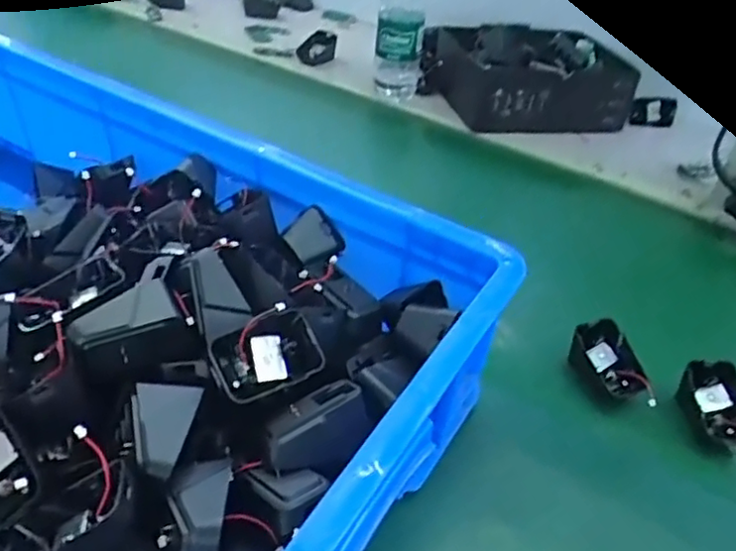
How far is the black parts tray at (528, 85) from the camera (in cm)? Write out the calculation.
Opposite edges: (420, 78), (640, 78)
Physical span: about 32.6 cm
Span in pixels = 640 - 420 = 220 px
Focal length: about 650 px
Distance = focal length * physical span / span in pixels = 650 * 32.6 / 220 = 96.3 cm
